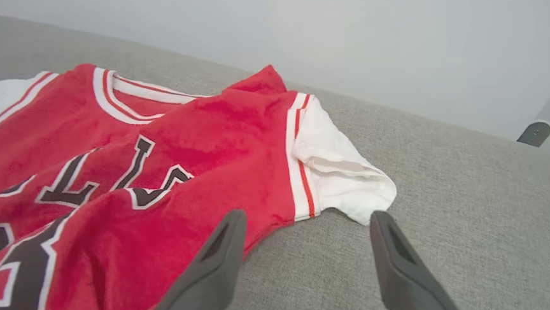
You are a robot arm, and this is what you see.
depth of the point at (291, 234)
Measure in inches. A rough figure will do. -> The camera is 9 inches from the point at (291, 234).
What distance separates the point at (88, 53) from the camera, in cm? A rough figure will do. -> Around 38 centimetres.
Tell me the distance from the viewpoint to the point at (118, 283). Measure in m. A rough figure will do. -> Roughly 0.17 metres.
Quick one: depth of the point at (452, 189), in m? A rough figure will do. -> Somewhere near 0.26 metres.
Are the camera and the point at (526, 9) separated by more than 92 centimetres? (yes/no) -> no
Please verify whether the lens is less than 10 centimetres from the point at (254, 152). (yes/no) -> no
